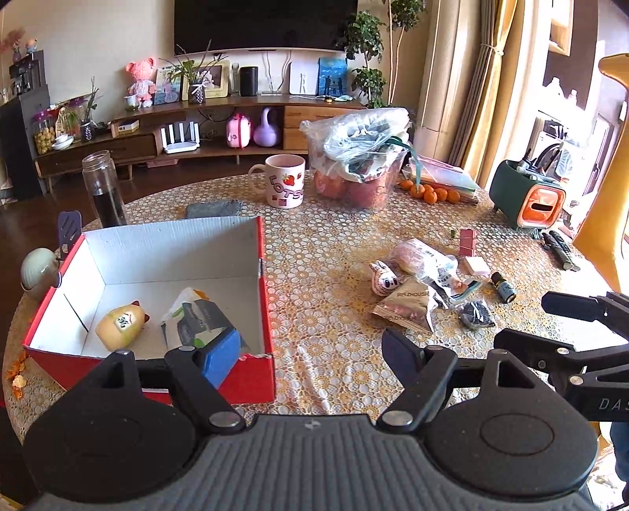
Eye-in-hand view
What is the true 3D distance from point (x=321, y=87) to point (x=439, y=362)?
1) 384.8 cm 2) 210.7 cm 3) 702.8 cm 4) 115.3 cm
Answer: 2
I want to know how far point (x=502, y=356) is from the camera.
1) 7.9 cm 2) 4.5 cm
Answer: 1
which is nearer, point (x=321, y=87) or point (x=206, y=199)
1) point (x=206, y=199) 2) point (x=321, y=87)
Answer: 1
Note to self: check how much farther point (x=139, y=227) is from the camera than point (x=439, y=362).
1) 58.5 cm 2) 27.1 cm 3) 12.6 cm
Answer: 2
Please report the distance between the lens and point (x=239, y=127).
1) 233.6 cm 2) 166.1 cm
Answer: 2
What is the depth value of point (x=231, y=241)?
1) 59.5 cm 2) 39.7 cm
Answer: 2
